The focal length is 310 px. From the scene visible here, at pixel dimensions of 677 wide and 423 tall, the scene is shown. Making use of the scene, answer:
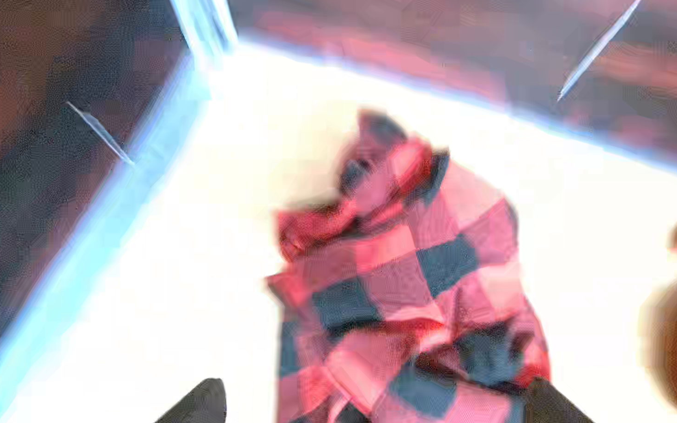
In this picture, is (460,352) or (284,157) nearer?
(460,352)

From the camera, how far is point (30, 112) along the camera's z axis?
26.8 centimetres

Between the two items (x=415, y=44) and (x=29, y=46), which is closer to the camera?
(x=29, y=46)

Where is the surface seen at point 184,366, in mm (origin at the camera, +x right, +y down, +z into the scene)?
(-127, 121, 268)

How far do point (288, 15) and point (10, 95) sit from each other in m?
0.26

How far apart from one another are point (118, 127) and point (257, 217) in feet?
0.56

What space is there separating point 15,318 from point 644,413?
576mm

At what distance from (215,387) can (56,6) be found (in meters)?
0.32

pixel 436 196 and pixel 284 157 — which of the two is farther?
pixel 284 157

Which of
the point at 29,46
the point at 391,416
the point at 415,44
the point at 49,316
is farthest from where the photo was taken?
the point at 415,44

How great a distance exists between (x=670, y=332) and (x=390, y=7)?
1.444ft

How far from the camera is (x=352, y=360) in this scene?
195 mm

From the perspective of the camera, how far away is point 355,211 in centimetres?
22.1

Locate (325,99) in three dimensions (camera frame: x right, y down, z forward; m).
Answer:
(-0.014, -0.134, 0.401)

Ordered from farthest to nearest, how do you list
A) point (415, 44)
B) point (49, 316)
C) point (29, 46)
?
point (415, 44) > point (49, 316) > point (29, 46)

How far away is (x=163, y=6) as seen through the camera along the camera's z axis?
36.0cm

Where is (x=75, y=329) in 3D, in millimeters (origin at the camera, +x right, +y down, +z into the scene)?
(-219, 92, 277)

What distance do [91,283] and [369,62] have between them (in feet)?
1.20

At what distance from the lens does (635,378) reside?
0.920 feet

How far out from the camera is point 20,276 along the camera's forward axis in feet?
0.95

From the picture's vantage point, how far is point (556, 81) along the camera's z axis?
0.33m

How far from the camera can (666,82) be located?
29.1 cm

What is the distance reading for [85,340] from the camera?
10.74 inches
